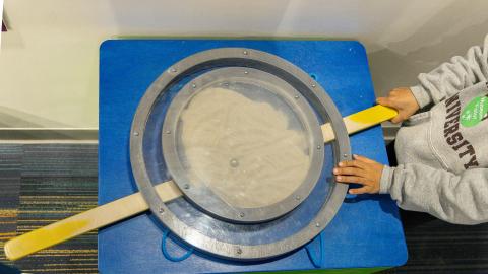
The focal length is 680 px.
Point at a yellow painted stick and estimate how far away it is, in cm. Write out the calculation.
Location: (138, 200)
Opposite edges: (7, 252), (391, 109)
Size in pixels = √((391 − 7)² + (252 − 109)²) = 410 px
True size ≈ 106.0 cm
Distance = focal length × true size / size in pixels = 680 × 106.0 / 410 = 175.8 cm
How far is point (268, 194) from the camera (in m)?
1.830
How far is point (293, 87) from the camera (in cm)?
196.5
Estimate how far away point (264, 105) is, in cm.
193.0
